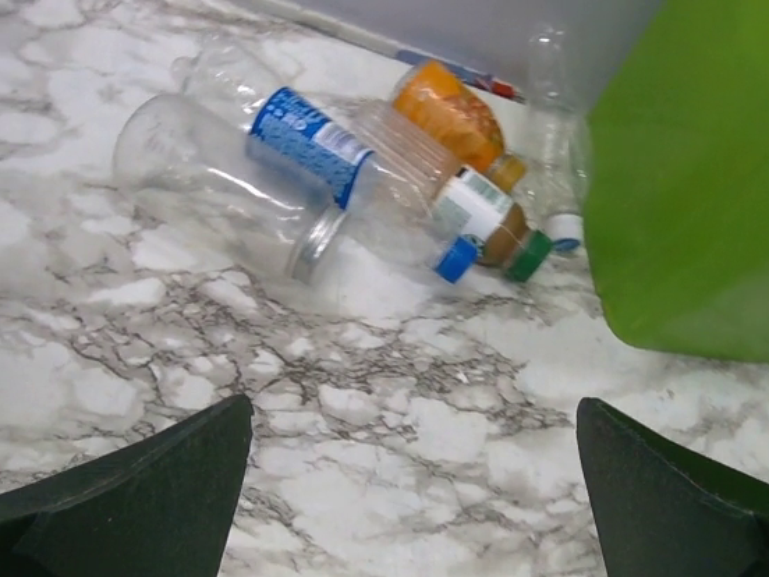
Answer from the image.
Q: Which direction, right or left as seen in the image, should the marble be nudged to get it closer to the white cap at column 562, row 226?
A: Right.
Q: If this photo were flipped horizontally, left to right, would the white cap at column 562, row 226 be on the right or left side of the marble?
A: Left.
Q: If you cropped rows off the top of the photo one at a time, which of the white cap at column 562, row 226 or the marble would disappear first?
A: The white cap.
